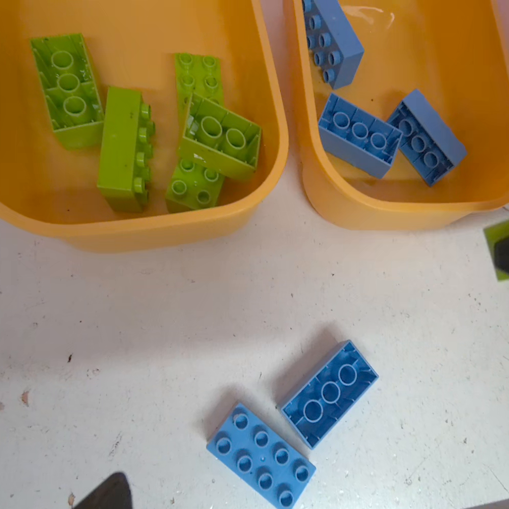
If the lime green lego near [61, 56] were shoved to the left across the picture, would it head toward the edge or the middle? the edge
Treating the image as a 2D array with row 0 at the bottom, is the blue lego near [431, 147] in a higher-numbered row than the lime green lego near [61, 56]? no
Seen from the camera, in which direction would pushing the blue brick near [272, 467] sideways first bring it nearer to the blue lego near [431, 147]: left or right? right
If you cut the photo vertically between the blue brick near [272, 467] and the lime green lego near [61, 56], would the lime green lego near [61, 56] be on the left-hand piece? yes
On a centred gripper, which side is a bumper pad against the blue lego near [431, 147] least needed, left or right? left
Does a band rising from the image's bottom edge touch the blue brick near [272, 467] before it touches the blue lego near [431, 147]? yes
